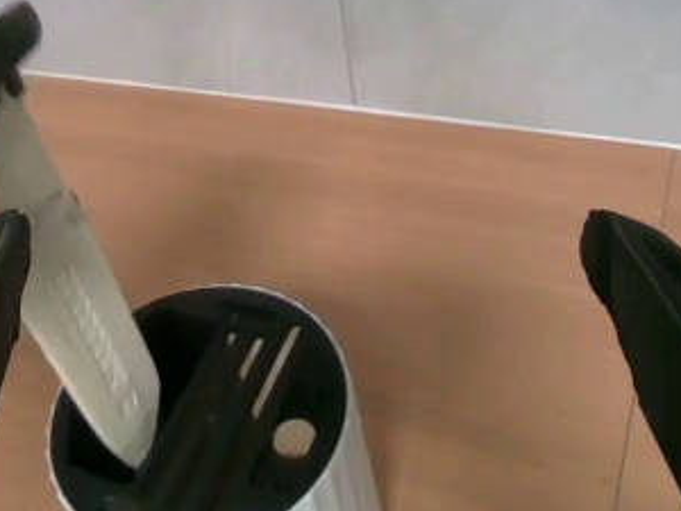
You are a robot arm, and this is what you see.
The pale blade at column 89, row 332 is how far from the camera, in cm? 30.4 cm
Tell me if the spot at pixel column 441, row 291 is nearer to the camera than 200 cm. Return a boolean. true
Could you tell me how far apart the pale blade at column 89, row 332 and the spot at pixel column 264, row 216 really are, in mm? 439 mm
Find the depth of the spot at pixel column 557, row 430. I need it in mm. 542 mm
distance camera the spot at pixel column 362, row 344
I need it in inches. 24.0 in
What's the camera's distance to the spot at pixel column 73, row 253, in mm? 291 mm
